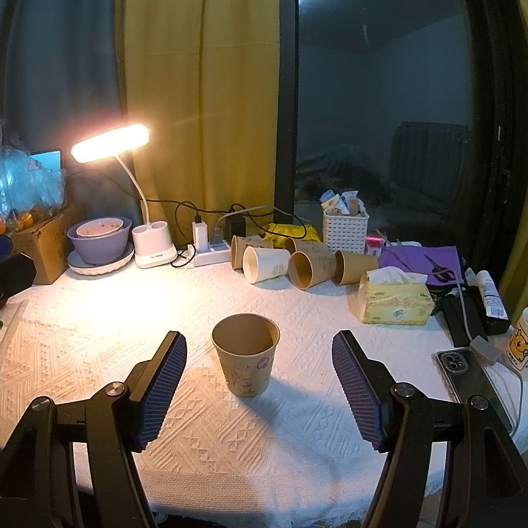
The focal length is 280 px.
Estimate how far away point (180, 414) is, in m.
0.274
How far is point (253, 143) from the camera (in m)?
0.568
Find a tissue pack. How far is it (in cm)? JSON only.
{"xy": [390, 303], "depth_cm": 39.6}
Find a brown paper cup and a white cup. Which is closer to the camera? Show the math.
Brown paper cup: at (244, 339), depth: about 32.2 cm
White cup: at (261, 263), depth: about 51.7 cm
Comparison: 32.2 < 51.7
Answer: brown paper cup
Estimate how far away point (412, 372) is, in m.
0.314
